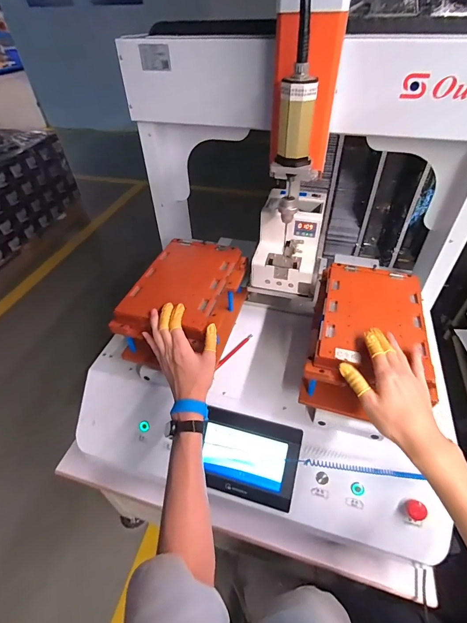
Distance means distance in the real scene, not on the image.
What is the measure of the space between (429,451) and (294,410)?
0.27 metres

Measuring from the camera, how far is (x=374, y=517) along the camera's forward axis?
560 mm

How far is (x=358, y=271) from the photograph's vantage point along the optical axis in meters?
0.64

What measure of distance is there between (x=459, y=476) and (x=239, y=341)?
46.2cm

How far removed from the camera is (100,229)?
93.75 inches

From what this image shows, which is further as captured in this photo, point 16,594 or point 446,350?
point 16,594

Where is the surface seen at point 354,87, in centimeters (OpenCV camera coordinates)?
(20.7, -38.3, 54.1)

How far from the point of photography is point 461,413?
594 millimetres

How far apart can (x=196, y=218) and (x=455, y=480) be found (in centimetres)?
141.6

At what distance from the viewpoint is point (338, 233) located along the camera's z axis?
1499 millimetres

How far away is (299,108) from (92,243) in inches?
87.97

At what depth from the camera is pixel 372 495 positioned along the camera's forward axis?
22.20 inches

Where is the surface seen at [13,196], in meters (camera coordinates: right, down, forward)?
(-1.200, -0.630, 1.762)

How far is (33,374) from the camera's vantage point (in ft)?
6.55

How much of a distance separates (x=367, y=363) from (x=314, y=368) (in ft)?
0.26

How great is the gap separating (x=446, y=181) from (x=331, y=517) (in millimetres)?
656

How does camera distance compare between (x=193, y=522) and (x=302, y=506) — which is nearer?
(x=193, y=522)

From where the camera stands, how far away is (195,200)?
4.976ft

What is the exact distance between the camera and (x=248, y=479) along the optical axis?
60.5 centimetres

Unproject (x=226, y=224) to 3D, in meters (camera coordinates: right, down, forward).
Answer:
(-0.036, -0.424, 1.571)

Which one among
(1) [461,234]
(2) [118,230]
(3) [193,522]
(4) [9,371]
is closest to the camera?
(3) [193,522]

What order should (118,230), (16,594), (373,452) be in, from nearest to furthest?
(373,452) → (16,594) → (118,230)

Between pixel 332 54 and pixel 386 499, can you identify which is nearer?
pixel 332 54
